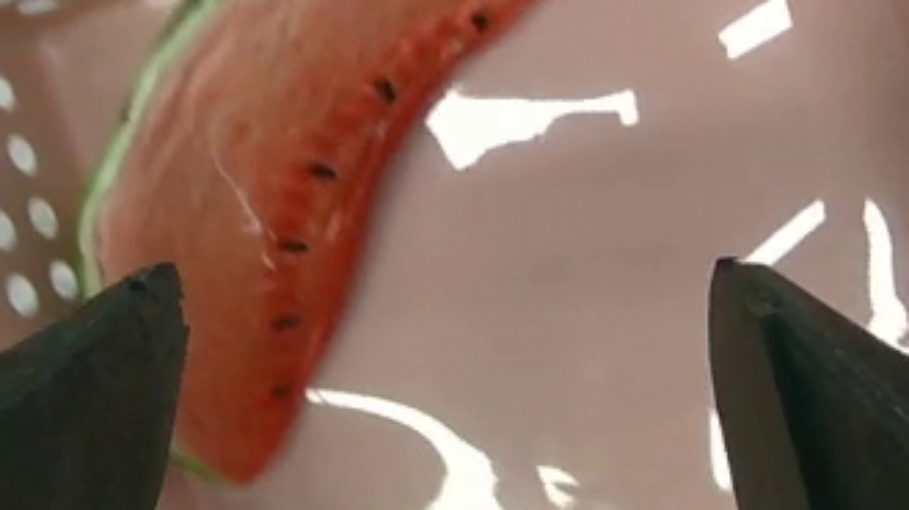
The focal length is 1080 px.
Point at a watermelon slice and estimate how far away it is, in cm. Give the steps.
Location: (279, 95)
Edges: (150, 55), (375, 190)
Size in the image = √((375 − 150)² + (190 − 55)²) = 262 px
Real size ≈ 5.6 cm
Depth = focal length × real size / size in the image = 1080 × 5.6 / 262 = 23.1 cm
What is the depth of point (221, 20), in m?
0.212
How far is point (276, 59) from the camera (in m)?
0.219
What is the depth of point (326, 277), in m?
0.240
